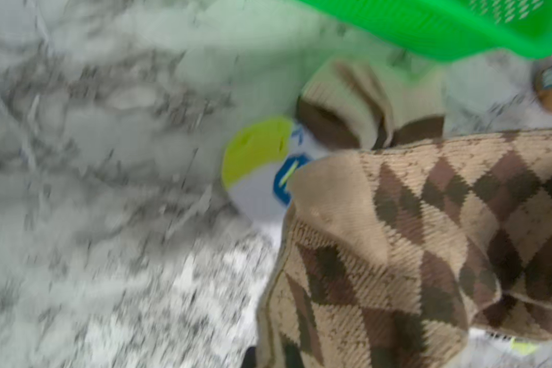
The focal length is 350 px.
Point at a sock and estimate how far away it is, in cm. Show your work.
Pixel: (272, 146)
Endpoints: (243, 214), (293, 121)
Size in pixels = sqrt((293 - 243)**2 + (214 - 121)**2) = 106 px
Real size ~ 7.8 cm
Depth = focal length * real size / size in pixels = 350 * 7.8 / 106 = 25.8 cm
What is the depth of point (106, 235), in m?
0.23
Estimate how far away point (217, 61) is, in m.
0.28
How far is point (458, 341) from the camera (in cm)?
12.2
